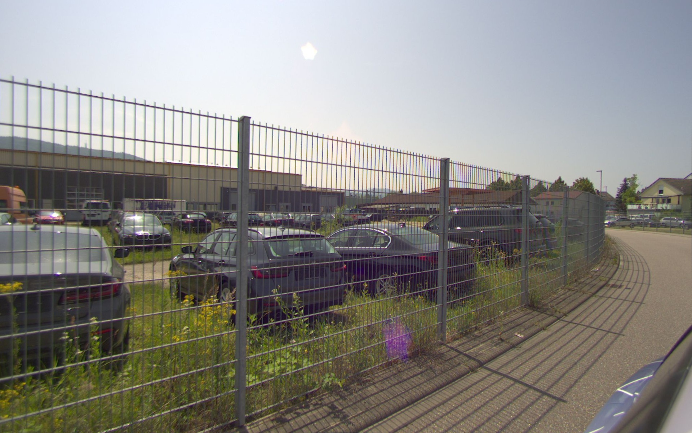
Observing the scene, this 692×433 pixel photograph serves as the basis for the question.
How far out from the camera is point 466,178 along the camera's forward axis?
14.4 feet

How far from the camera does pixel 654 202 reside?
76.4m

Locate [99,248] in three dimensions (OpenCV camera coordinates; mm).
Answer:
(-1322, 189, 1957)

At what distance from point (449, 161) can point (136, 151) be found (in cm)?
318

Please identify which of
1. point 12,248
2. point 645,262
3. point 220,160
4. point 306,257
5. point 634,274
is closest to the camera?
point 12,248

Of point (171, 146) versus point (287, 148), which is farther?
point (287, 148)

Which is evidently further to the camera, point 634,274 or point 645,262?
point 645,262

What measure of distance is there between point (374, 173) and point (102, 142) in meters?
2.09

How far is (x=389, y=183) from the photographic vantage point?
3424 millimetres

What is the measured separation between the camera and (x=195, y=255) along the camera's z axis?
6656mm

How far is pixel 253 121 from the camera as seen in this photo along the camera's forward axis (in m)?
2.52

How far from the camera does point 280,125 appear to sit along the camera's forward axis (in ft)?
8.88

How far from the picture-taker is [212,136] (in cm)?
236

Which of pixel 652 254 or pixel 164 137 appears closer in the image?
pixel 164 137

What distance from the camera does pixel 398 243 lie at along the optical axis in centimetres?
353

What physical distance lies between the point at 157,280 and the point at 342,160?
7.11 metres

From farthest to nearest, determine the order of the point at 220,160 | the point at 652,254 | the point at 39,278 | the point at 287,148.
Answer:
the point at 652,254
the point at 39,278
the point at 287,148
the point at 220,160

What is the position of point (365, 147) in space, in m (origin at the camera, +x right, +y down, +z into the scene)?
(0.22, -0.57, 3.27)

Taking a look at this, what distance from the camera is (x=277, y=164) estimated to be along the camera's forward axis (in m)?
2.61

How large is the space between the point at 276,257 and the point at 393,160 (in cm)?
224

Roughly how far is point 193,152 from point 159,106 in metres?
0.32

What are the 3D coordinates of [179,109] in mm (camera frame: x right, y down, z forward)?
(-1004, -613, 2217)

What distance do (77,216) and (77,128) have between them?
0.45 meters
